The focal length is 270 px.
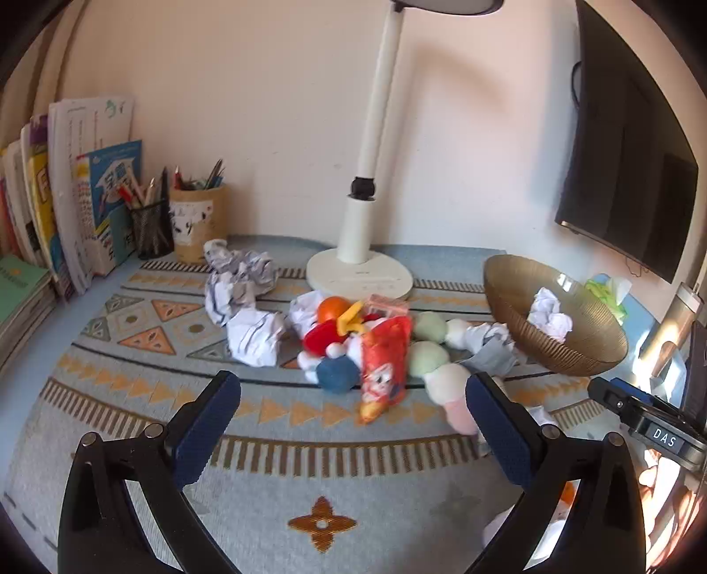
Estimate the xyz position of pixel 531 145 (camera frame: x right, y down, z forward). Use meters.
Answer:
(0.348, -0.289, 0.378)

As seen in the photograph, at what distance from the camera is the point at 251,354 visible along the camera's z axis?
0.225m

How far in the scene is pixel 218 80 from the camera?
298mm

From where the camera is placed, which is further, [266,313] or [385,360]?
[266,313]

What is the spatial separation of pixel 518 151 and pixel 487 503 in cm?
53.9

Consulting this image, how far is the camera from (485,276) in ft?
1.041

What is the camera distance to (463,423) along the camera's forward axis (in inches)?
7.58

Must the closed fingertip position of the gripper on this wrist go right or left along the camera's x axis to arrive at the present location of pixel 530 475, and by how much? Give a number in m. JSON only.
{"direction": "right", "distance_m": 0.051}

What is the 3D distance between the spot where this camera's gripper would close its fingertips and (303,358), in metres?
0.099

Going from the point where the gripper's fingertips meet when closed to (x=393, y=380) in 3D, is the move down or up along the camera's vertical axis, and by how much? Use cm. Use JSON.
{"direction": "down", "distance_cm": 3.2}

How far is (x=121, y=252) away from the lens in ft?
1.144

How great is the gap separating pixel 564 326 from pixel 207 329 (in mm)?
440

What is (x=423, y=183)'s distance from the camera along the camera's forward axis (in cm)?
42.5

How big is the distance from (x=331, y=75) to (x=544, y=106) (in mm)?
408

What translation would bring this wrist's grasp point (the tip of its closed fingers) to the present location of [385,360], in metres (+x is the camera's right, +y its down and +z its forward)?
(0.025, 0.013, 0.060)

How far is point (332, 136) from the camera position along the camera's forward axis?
0.374 meters

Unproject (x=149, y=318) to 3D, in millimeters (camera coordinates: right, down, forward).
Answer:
(-243, 29, 263)

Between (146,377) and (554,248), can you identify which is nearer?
(146,377)

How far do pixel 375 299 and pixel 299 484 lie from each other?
180 millimetres

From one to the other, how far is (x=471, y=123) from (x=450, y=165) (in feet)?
0.296

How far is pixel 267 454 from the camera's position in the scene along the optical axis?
0.170 meters

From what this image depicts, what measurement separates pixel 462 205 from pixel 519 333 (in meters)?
0.282

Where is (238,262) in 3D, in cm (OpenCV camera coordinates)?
(-16.0, -4.7, 36.5)

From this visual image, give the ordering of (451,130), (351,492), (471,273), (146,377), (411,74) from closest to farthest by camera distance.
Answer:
(351,492) → (146,377) → (411,74) → (451,130) → (471,273)

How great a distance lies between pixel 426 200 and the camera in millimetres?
443

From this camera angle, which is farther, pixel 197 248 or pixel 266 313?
pixel 197 248

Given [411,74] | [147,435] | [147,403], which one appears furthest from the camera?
[411,74]
